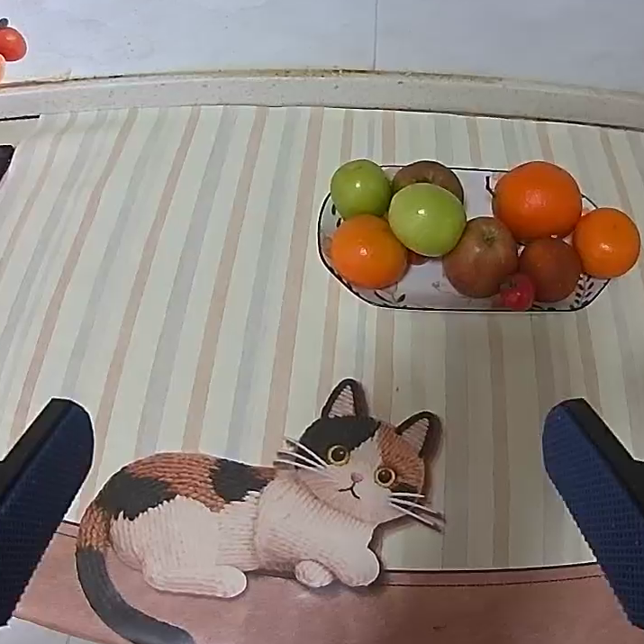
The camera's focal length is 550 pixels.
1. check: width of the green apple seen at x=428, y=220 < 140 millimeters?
yep
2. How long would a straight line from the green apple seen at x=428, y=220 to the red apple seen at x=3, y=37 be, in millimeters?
about 539 millimeters
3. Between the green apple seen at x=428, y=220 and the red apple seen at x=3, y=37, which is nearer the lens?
the green apple
